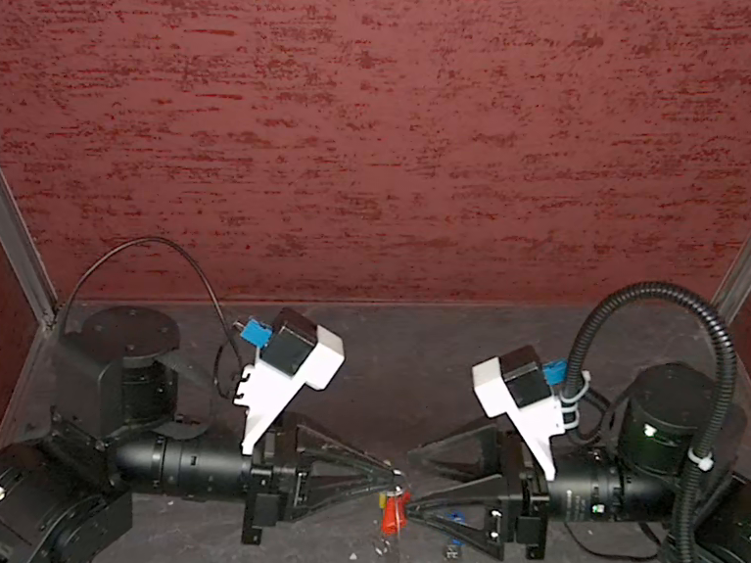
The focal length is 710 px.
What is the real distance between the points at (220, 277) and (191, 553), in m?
0.499
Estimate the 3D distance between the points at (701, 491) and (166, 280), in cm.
97.9
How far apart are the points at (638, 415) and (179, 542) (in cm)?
68.2
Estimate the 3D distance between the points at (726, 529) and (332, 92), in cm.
74.0
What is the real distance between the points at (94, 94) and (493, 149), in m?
0.563
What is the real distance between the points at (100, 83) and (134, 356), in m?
0.701
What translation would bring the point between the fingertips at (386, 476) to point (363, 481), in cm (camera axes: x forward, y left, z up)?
-0.5, 1.6, -0.3
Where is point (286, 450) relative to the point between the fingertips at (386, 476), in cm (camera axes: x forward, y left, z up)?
-5.3, 6.7, 2.4
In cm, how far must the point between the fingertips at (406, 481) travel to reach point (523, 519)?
9.8
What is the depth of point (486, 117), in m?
0.984
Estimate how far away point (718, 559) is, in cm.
46.6
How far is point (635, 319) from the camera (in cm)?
123.7
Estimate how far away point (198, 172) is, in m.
1.062
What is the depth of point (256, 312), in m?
1.239
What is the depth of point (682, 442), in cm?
45.5
